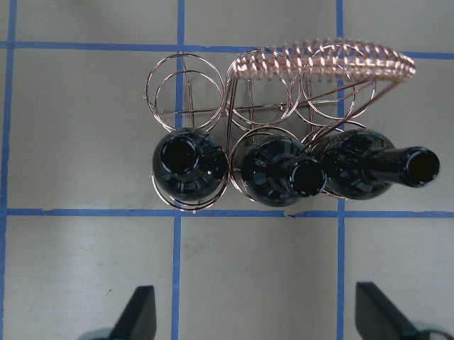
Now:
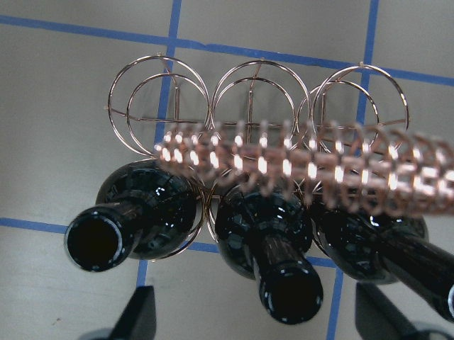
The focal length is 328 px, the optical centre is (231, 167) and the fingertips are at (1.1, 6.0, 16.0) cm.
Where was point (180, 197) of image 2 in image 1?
[215, 152]
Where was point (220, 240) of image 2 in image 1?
[248, 182]
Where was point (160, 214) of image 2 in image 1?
[204, 161]
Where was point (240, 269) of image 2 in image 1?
[266, 199]
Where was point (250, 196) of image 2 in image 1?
[264, 144]
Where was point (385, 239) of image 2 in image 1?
[365, 157]
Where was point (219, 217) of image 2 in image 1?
[243, 165]
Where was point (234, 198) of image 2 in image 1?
[252, 151]
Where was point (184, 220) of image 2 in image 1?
[219, 169]
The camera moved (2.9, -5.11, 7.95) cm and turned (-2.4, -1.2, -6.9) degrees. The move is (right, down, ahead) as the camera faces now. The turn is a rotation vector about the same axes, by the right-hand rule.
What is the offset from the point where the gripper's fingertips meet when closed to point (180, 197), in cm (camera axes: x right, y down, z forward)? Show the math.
Same point in image 1: (215, 152)
Lens distortion: small
Corrected for the turn = (215, 152) rotated by (2.4, 1.2, 6.9) degrees = (225, 137)
Disparity in y = 137 - 197 = -60 px
Pixels from centre = 137 - 167 = -30 px
Depth = (focal length · move down - pixels from centre · move ahead) / disparity = (328 · (-5.11) - (-30) · 7.95) / (-60) = (-1676.08 - (-238.5)) / (-60) = -1437.58 / (-60) = 24.0 cm
Right of the camera = (x - centre x) · depth / focal length = (180 - 231) · 24.0 / 328 = -3.7 cm
Down from the camera = (y - centre y) · depth / focal length = (197 - 167) · 24.0 / 328 = 2.2 cm
Offset = (right, down, depth) - fingertips = (-3.7, 2.2, 24.0) - (1.1, 6.0, 16.0) = (-4.8, -3.8, 8.0) cm
Would the fingertips close on that exact spot? no
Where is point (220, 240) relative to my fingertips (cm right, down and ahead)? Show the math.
Same point in image 1: (248, 182)
Lens distortion: small
Corrected for the turn = (248, 182) rotated by (2.4, 1.2, 6.9) degrees = (254, 171)
Disparity in y = 171 - 240 = -69 px
Pixels from centre = 171 - 167 = 4 px
Depth = (focal length · move down - pixels from centre · move ahead) / disparity = (328 · (-5.11) - 4 · 7.95) / (-69) = (-1676.08 - 31.8) / (-69) = -1707.88 / (-69) = 24.8 cm
Right of the camera = (x - centre x) · depth / focal length = (220 - 231) · 24.8 / 328 = -0.8 cm
Down from the camera = (y - centre y) · depth / focal length = (240 - 167) · 24.8 / 328 = 5.5 cm
Offset = (right, down, depth) - fingertips = (-0.8, 5.5, 24.8) - (1.1, 6.0, 16.0) = (-1.9, -0.5, 8.8) cm
Would the fingertips close on that exact spot? no
